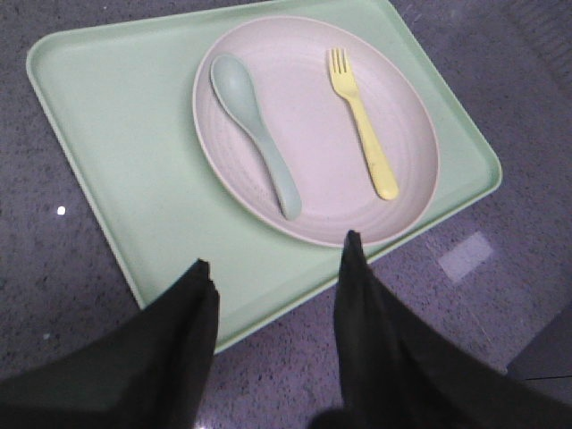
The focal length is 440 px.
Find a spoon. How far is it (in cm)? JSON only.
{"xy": [231, 79], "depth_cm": 36.2}
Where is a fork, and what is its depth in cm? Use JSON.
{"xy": [344, 84], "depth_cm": 42.5}
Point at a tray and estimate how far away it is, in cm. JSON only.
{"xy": [112, 85], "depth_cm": 33.4}
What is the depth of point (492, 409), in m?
0.062
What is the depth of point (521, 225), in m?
0.445
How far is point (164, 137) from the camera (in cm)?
33.4
